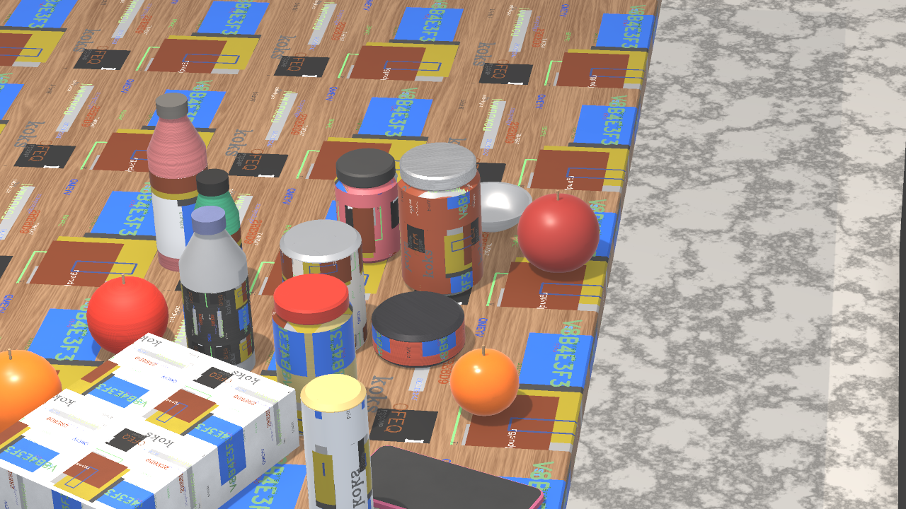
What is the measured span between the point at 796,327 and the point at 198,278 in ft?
4.61

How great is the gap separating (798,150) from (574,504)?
967 millimetres

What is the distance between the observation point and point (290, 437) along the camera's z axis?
7.370 ft

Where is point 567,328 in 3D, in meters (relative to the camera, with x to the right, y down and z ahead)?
(0.106, 0.068, 2.412)

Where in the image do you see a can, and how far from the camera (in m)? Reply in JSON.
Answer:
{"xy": [418, 329], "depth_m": 2.353}

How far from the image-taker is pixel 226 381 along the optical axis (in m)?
2.24

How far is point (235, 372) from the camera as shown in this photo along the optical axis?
2256 mm

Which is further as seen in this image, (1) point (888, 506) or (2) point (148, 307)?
(1) point (888, 506)

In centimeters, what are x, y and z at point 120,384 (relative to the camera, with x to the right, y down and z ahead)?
(-28.6, 11.2, 224.6)

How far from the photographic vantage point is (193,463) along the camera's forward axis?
7.022 feet

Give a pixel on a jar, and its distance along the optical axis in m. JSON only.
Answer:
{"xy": [369, 201], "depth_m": 2.484}

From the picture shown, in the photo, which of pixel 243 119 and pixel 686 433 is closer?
pixel 243 119

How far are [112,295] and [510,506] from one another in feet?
1.46

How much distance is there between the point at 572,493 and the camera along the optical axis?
10.551ft

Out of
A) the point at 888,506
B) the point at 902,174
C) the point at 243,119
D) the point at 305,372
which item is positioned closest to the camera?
the point at 305,372

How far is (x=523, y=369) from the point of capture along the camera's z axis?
2.35 metres

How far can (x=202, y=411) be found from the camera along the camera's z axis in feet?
7.23

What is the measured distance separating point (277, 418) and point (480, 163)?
555mm

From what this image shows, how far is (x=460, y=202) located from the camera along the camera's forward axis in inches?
95.12
